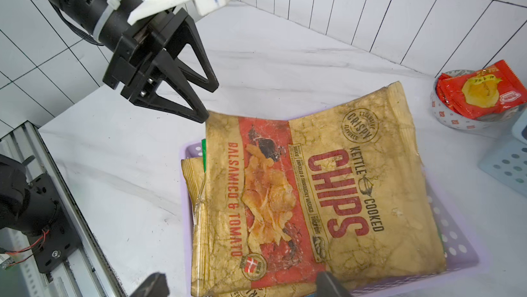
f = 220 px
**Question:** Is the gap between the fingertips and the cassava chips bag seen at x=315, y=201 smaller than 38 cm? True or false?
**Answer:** true

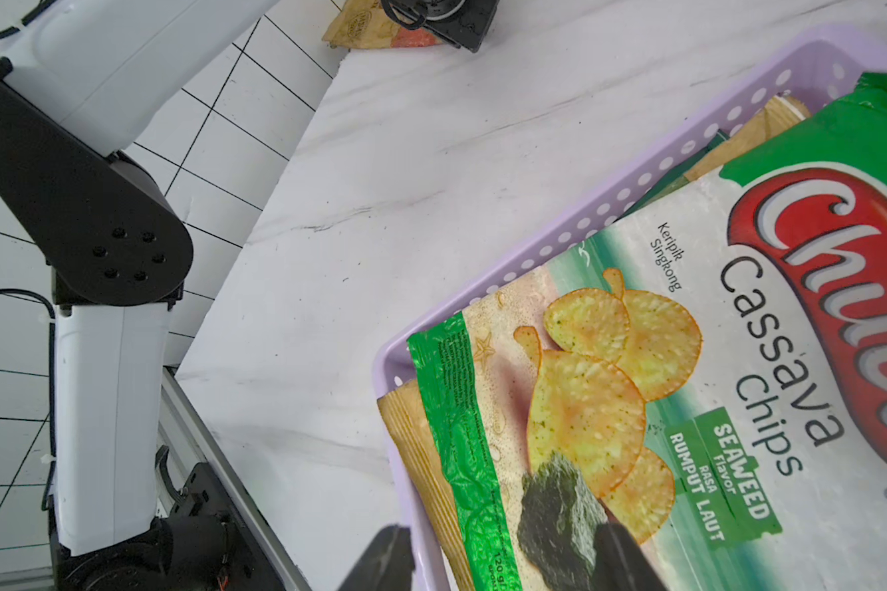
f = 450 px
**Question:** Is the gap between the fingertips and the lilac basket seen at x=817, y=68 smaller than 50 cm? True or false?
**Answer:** true

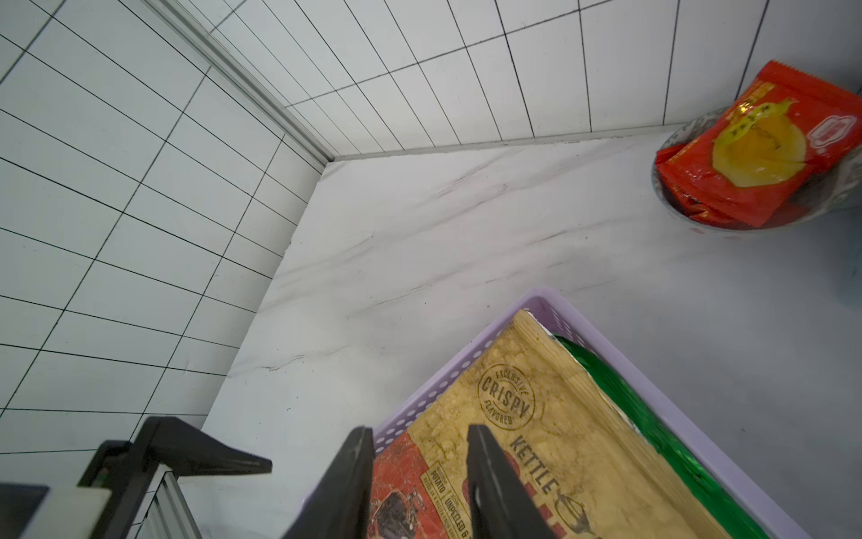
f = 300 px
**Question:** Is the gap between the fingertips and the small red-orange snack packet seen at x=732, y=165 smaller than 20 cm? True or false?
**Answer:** false

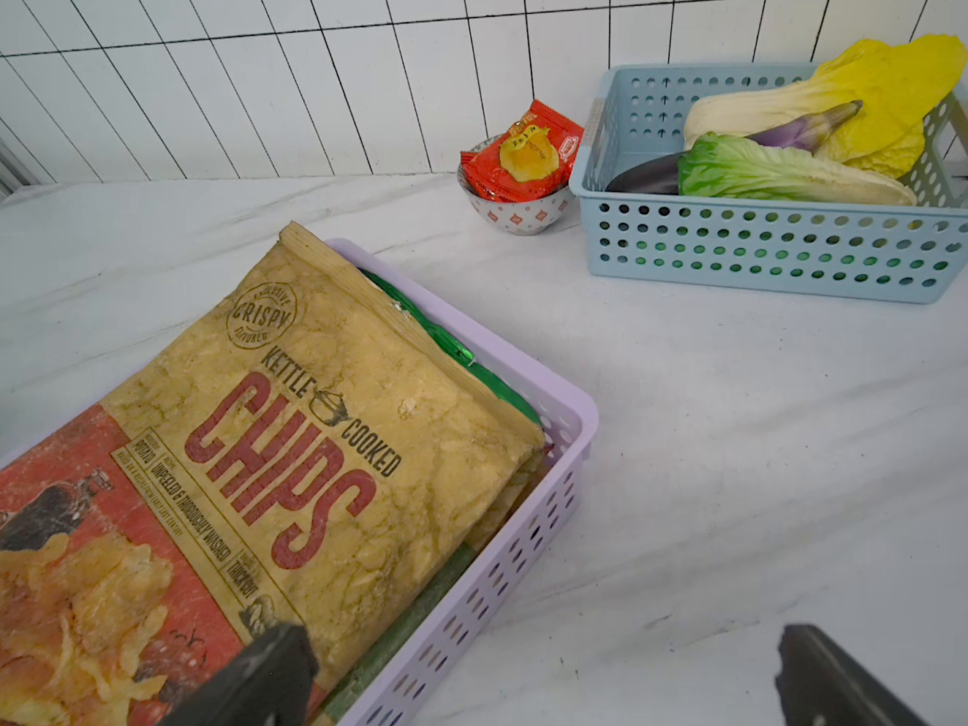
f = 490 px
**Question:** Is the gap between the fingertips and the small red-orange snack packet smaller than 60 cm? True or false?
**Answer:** true

